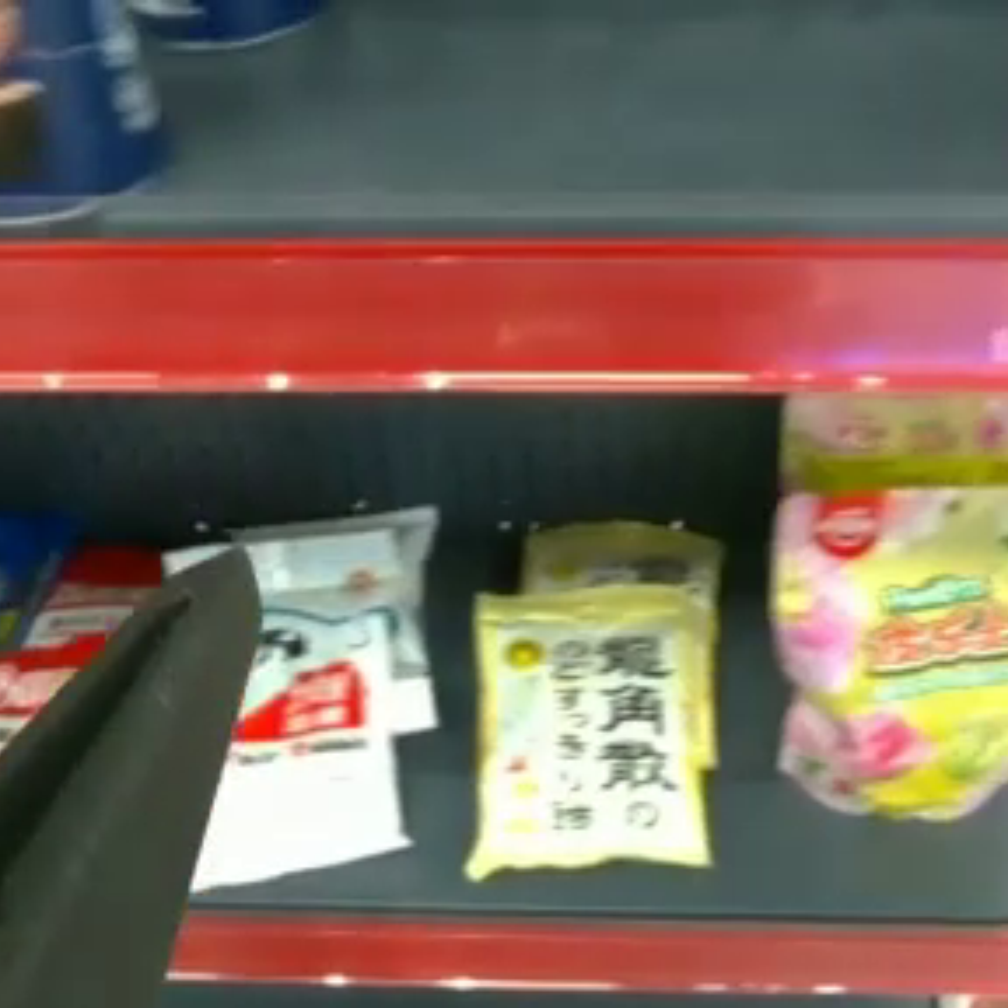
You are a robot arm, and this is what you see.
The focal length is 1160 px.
In the real world, how wide is the yellow packet? Use centimetres. Tell me briefly. -> Somewhere near 11.8 cm.
What distance separates the pink-green bag from the camera? Use centimetres. Tell me briefly. -> Its depth is about 57.4 cm.
Between the yellow packet and the pink-green bag, how far is it? Use centimetres. Tell me briefly. -> It's about 20.0 cm.
From where this photo was taken, how far away is the yellow packet? Use centimetres. Tell me briefly. -> Maybe 67.5 cm.
